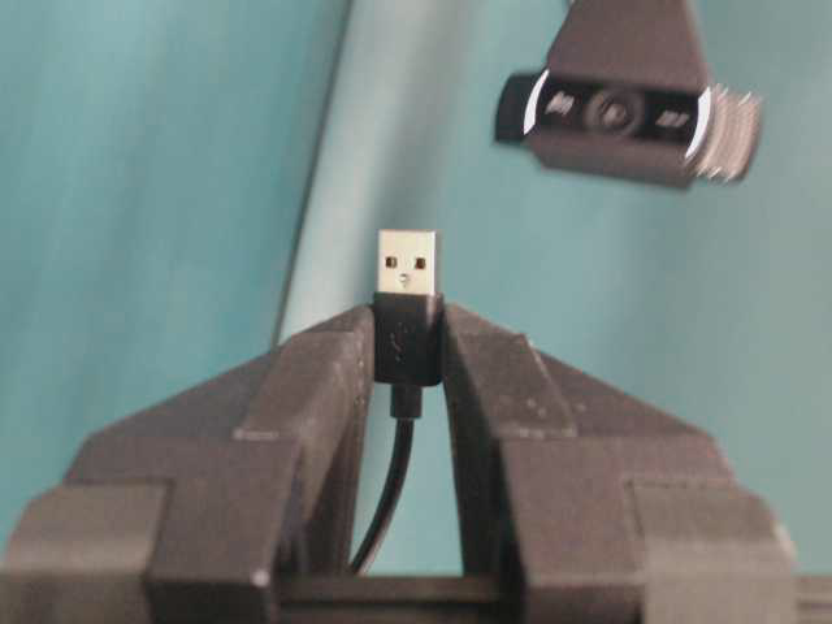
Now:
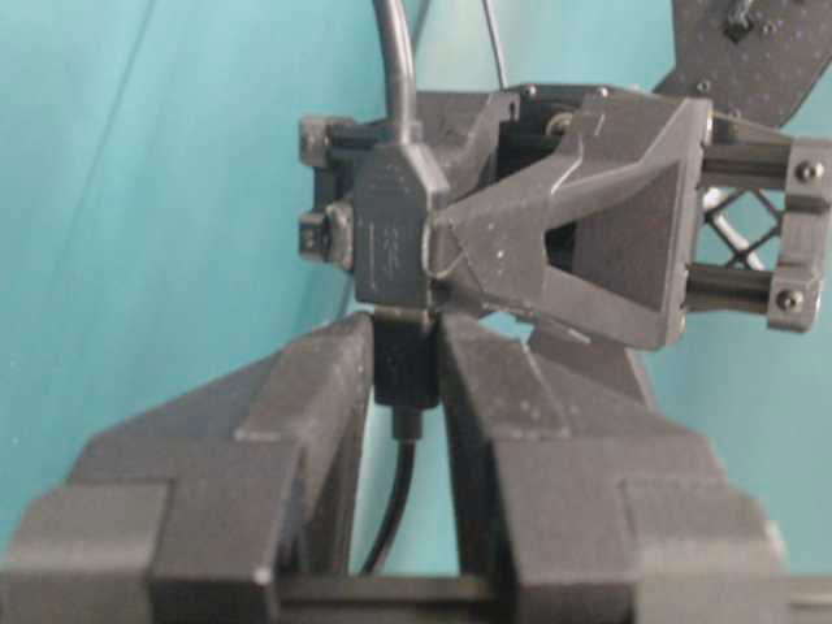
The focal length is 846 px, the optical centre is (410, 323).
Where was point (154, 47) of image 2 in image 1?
out of view
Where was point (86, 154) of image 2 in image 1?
out of view
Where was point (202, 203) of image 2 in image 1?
out of view
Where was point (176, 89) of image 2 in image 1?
out of view
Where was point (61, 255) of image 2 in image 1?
out of view
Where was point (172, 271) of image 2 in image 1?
out of view
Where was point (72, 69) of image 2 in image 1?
out of view
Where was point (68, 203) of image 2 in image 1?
out of view
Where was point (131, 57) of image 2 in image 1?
out of view
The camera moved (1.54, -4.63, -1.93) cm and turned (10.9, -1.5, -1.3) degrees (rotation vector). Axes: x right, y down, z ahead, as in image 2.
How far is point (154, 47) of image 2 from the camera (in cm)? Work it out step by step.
Same point in image 1: out of view, so can't triangulate
Estimated depth ≈ 30.6 cm
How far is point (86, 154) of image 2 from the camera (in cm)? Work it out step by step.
Same point in image 1: out of view, so can't triangulate
Estimated depth ≈ 30.3 cm
